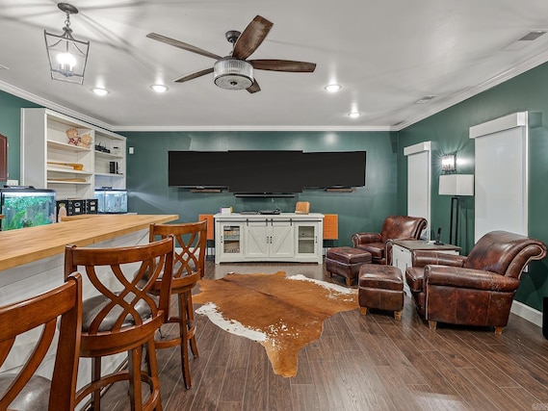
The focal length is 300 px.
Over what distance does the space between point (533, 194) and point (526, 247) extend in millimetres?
719

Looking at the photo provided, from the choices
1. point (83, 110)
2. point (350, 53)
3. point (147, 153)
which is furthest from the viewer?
point (147, 153)

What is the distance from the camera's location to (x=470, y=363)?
2.34 metres

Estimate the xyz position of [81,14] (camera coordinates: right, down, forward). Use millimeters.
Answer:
(-1436, -1420, 2205)

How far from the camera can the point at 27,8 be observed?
211cm

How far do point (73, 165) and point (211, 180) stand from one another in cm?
230

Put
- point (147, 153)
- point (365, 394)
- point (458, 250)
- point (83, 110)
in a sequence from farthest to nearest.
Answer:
point (147, 153), point (83, 110), point (458, 250), point (365, 394)

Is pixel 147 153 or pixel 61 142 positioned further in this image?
pixel 147 153

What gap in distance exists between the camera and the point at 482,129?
3722 mm

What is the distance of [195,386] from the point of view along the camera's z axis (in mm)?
1990

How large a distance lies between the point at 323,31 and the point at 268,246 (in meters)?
3.73

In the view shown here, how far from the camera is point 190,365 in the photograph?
225 centimetres

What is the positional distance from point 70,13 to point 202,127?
379 centimetres

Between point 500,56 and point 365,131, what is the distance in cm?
313

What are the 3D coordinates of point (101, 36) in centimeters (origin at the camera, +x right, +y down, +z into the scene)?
(-146, -143, 251)

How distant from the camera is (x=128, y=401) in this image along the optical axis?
183 centimetres

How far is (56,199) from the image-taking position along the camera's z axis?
165 inches

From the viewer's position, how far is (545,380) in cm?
214

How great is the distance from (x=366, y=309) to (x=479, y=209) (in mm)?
1978

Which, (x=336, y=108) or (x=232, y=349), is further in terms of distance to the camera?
(x=336, y=108)

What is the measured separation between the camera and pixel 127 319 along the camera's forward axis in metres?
1.30

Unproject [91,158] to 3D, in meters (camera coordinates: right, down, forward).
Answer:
(-3.07, -0.80, 4.99)

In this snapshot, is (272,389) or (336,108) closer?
(272,389)
